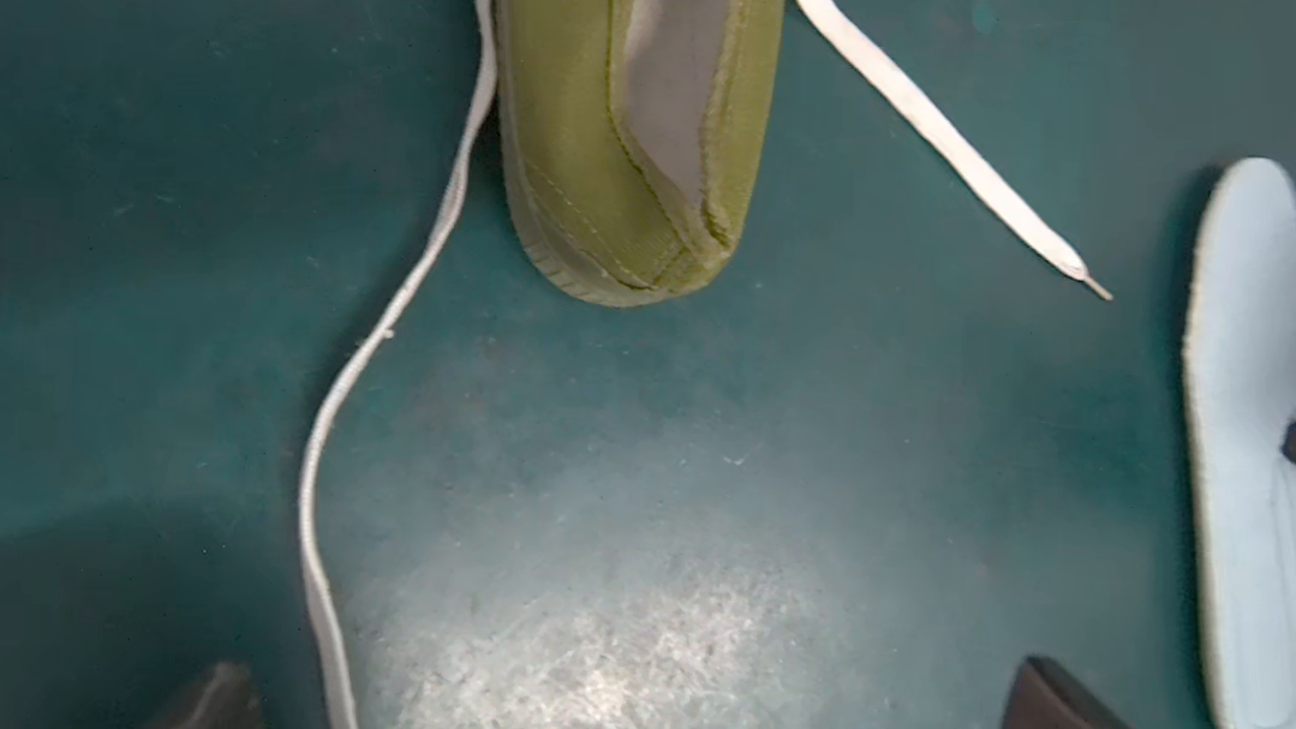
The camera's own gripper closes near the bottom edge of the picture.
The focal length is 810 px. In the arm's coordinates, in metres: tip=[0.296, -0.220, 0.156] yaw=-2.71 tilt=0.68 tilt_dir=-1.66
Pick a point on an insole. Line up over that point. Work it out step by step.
Insole: at (1252, 314)
Spot straight below the gripper: (437, 514)
Offset right in the image ≈ 0.352 m
Offset up in the image ≈ 0.058 m
Image right, in the arm's axes = (cos(yaw), sin(yaw)) = (cos(-2.71), sin(-2.71)) = (-0.908, -0.418)
Image up, in the arm's axes = (-sin(yaw), cos(yaw)) = (0.418, -0.908)
Move = offset right × image right + offset up × image up = 0.352 × (-0.908, -0.418) + 0.058 × (0.418, -0.908) = (-0.295, -0.200) m
New position = tip + move = (0.296, -0.220) + (-0.295, -0.200) = (0.001, -0.420) m
Distance to move = √((-0.295)² + (-0.200)²) = 0.356 m
Lined up before the move (within 0.02 m)? 0.356 ≥ 0.02, so no
